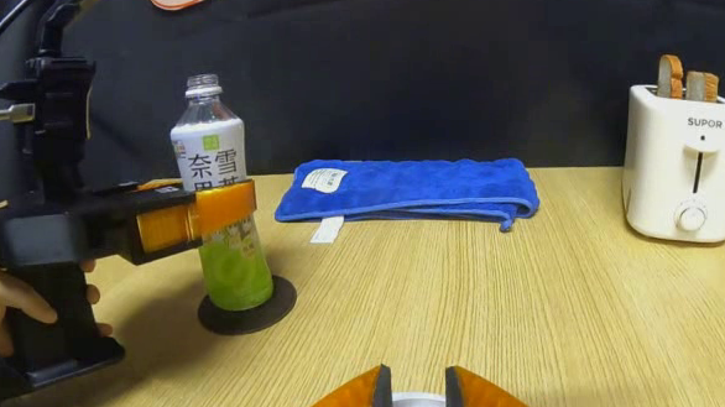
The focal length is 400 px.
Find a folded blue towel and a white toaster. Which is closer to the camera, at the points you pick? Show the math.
Folded blue towel: at (410, 189), depth ≈ 52.2 cm
White toaster: at (688, 158), depth ≈ 32.0 cm
Comparison: 32.0 < 52.2
Answer: white toaster
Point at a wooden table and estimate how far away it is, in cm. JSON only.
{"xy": [608, 324], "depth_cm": 26.2}
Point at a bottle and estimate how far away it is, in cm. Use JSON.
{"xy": [212, 150], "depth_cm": 24.2}
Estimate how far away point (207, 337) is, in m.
0.27
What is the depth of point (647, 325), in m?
0.25
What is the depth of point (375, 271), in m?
0.38
